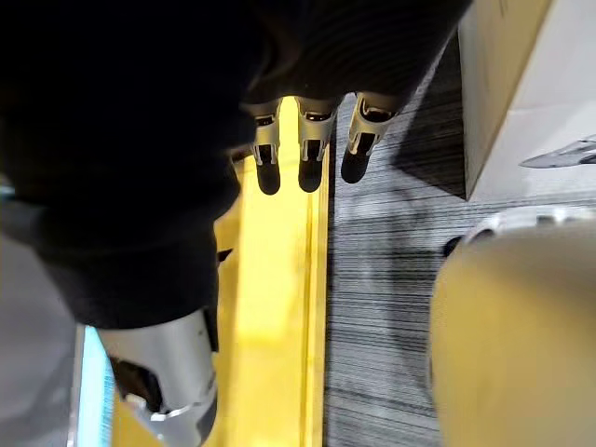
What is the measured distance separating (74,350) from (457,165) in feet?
3.33

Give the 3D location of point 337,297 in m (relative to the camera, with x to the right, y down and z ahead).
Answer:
(0.103, 0.133, 0.598)

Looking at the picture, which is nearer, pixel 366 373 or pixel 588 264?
pixel 588 264

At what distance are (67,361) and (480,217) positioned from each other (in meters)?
1.02

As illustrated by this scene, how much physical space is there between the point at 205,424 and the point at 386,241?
52.6 cm

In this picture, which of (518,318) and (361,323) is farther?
(361,323)

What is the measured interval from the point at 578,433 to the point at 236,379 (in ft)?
1.47

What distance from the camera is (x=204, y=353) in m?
0.07

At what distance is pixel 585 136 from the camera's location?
0.25 metres

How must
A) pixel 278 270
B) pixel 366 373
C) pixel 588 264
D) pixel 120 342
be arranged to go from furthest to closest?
pixel 366 373 → pixel 278 270 → pixel 588 264 → pixel 120 342

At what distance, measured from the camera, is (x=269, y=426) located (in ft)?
1.39

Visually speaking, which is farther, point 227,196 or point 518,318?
point 518,318

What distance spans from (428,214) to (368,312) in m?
0.22

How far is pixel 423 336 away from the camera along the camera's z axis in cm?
51.1

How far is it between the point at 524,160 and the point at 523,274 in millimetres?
272

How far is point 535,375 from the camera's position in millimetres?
105

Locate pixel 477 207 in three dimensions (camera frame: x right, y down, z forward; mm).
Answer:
(329, -49, 488)

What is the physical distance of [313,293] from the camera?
1.397ft

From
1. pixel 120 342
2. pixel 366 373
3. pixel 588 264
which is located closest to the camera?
pixel 120 342

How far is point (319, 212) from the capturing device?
0.44 m

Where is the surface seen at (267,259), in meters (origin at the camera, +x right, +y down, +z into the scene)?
(-0.036, 0.039, 0.457)

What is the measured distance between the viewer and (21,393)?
63.8 cm

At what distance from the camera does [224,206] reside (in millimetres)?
62
